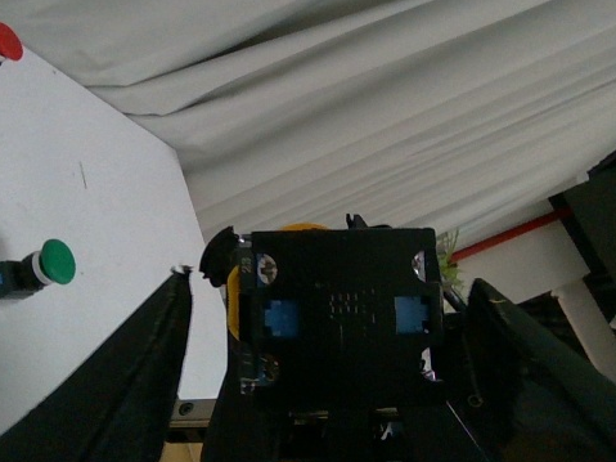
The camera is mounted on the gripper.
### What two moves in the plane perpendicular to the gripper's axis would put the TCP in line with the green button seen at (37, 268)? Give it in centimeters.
left 19.4 and down 19.7

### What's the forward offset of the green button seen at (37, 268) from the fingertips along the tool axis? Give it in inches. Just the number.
8.9

